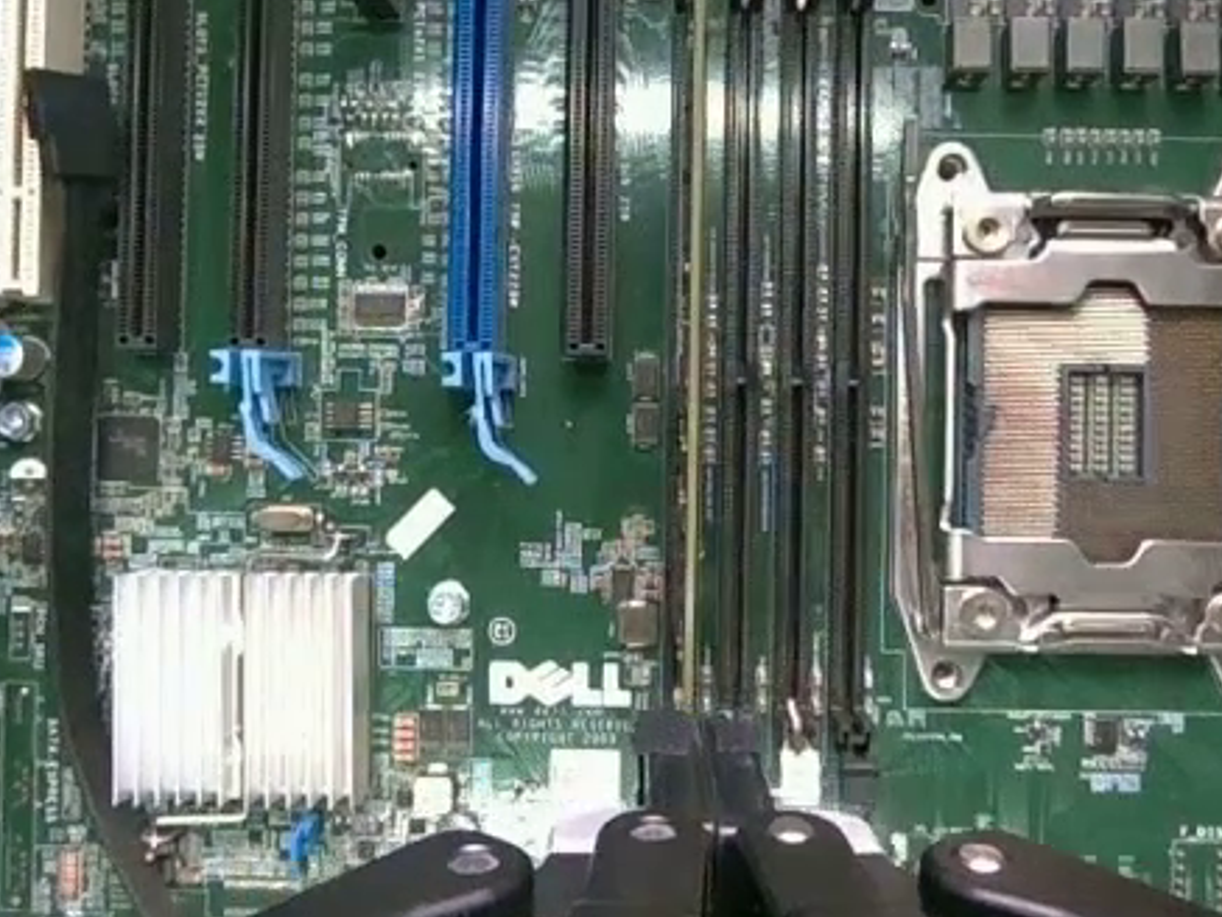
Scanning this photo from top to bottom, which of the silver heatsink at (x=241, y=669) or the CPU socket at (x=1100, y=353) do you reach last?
the silver heatsink
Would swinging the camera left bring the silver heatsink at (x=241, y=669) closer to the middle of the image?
yes
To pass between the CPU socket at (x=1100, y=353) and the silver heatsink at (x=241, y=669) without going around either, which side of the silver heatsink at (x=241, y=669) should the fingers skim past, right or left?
right
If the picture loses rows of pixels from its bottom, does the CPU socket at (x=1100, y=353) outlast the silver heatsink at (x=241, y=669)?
yes
